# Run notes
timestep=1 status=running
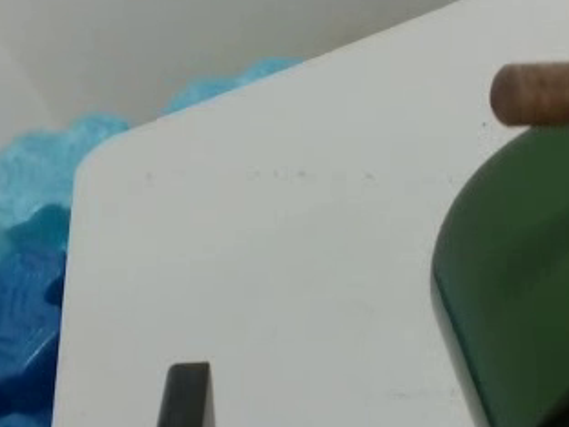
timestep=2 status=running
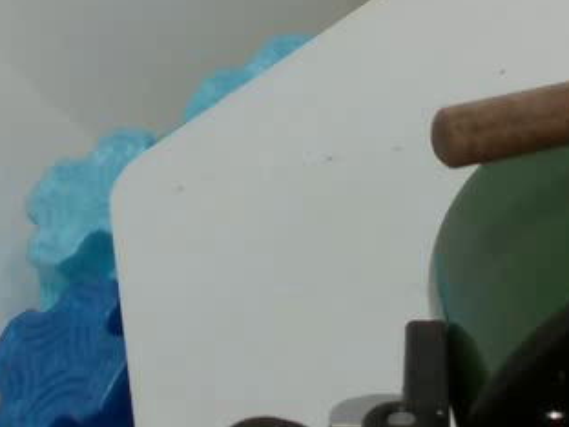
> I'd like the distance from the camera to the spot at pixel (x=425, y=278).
That's 56 centimetres.
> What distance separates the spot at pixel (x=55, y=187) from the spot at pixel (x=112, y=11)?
roughly 32 centimetres
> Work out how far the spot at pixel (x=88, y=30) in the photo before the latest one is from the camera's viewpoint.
Depth: 116 centimetres.
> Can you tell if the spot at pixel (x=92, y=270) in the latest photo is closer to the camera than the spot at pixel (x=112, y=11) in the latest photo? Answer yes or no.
yes
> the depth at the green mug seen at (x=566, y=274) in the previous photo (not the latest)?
19 centimetres or so.
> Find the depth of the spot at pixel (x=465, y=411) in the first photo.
Looks like 50 centimetres.
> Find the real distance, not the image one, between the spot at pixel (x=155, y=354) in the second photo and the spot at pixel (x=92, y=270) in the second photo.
~19 centimetres
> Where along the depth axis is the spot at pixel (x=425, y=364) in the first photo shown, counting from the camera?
Roughly 53 centimetres.
